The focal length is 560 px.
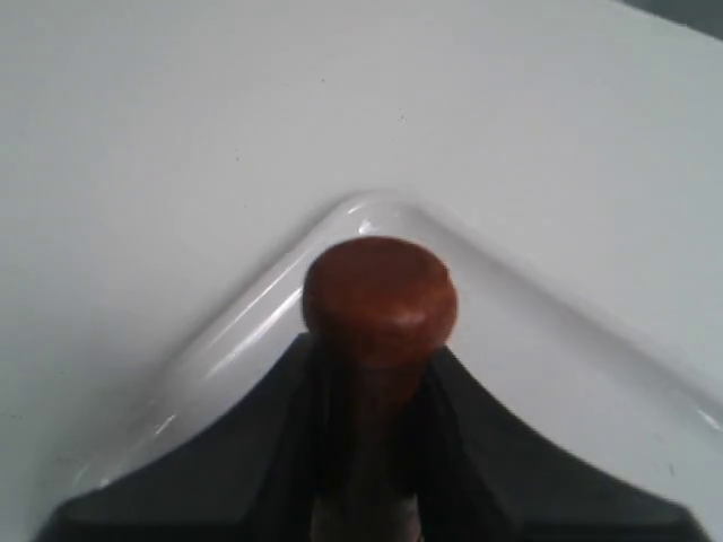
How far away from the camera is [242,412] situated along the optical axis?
3.26 inches

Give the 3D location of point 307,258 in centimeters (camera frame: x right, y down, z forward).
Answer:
(-2.4, 0.4, 24.5)

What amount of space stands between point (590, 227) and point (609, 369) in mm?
67

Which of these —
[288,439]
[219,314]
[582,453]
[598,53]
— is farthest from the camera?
[598,53]

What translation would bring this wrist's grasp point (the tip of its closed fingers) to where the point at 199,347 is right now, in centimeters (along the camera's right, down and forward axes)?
(-6.7, 0.6, 10.5)

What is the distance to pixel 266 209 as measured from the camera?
263 mm

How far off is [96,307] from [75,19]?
0.656ft

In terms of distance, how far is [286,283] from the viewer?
0.785ft

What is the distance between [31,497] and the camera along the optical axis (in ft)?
0.655

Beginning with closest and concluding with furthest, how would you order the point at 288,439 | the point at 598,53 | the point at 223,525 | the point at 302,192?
the point at 223,525, the point at 288,439, the point at 302,192, the point at 598,53

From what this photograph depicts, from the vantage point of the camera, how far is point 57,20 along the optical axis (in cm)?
33.8

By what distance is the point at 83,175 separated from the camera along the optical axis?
27.6 centimetres

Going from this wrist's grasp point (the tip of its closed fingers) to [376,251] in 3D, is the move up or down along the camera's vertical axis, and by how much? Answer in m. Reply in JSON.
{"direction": "up", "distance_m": 0.033}

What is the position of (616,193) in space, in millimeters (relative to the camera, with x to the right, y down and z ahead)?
(119, -26, 262)

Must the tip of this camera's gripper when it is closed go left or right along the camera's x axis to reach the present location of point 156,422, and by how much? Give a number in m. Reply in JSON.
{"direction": "left", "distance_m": 0.078}

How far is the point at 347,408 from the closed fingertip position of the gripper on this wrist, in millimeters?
32

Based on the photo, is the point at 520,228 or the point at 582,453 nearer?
the point at 582,453

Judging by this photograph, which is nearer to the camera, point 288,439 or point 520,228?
point 288,439

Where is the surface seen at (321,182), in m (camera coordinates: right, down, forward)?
(-0.020, -0.032, 0.270)

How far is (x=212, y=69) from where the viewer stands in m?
0.313

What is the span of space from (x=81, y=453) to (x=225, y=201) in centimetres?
12.0

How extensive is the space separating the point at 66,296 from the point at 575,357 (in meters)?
0.213

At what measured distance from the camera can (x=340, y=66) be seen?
12.27 inches

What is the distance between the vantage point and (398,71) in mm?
308

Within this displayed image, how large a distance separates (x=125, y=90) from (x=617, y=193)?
25.9cm

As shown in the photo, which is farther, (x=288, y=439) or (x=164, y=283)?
(x=164, y=283)

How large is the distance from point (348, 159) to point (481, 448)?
0.713 ft
